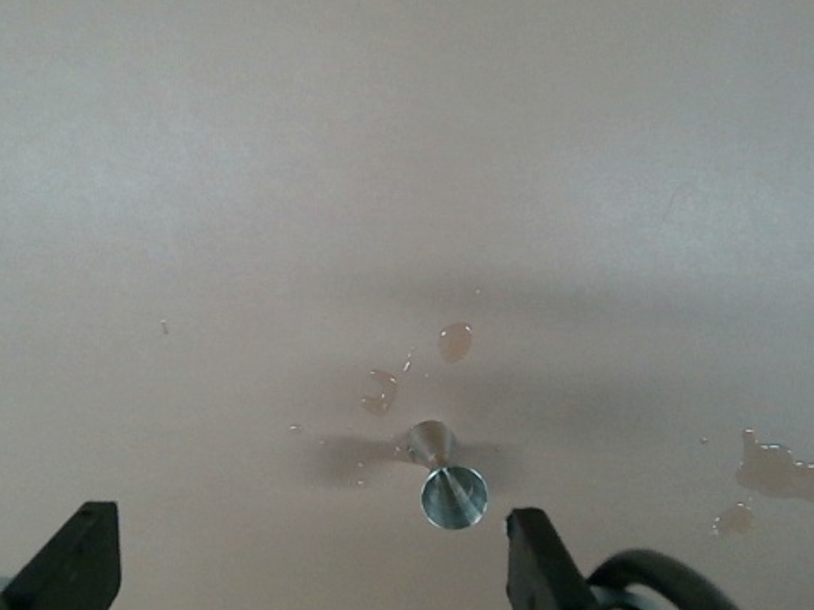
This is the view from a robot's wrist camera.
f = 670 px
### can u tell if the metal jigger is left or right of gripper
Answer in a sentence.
Aligning the TCP with the metal jigger requires a shift to the right.

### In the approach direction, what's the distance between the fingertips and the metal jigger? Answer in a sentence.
The axial distance from the jaws to the metal jigger is 0.308 m.

